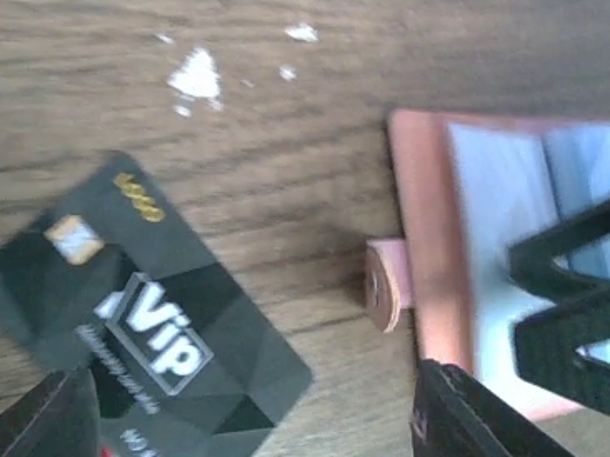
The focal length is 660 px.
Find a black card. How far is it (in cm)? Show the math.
Pixel: (107, 286)
Endpoints: (44, 214), (251, 454)
Size in the image = √((251 - 44)² + (454 - 214)²) = 317 px
Real size ≈ 8.4 cm
Depth = focal length · real size / size in the image = 660 · 8.4 / 317 = 17.5 cm
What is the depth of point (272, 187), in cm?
19.7
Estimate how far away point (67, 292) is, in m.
0.164
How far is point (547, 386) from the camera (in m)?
0.157
